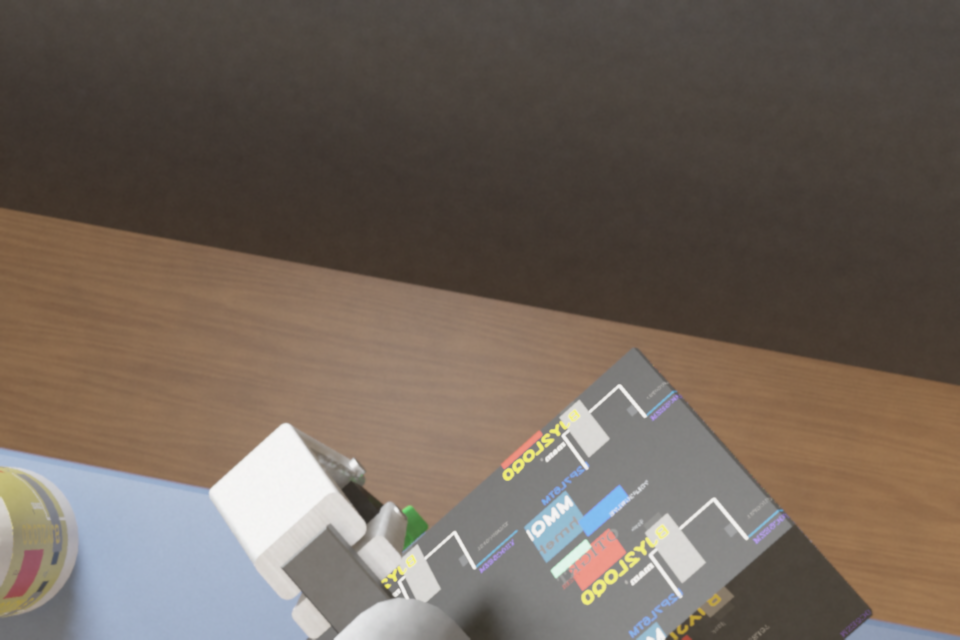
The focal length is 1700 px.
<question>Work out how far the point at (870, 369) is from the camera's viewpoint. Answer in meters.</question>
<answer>1.50</answer>
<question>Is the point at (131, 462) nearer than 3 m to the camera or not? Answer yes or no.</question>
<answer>Yes.</answer>
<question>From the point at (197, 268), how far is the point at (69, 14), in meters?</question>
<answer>0.78</answer>
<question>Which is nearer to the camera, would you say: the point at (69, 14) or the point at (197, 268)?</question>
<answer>point at (69, 14)</answer>
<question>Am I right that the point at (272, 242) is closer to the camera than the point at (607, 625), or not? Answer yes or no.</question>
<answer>No.</answer>
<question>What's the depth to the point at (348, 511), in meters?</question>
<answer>0.37</answer>
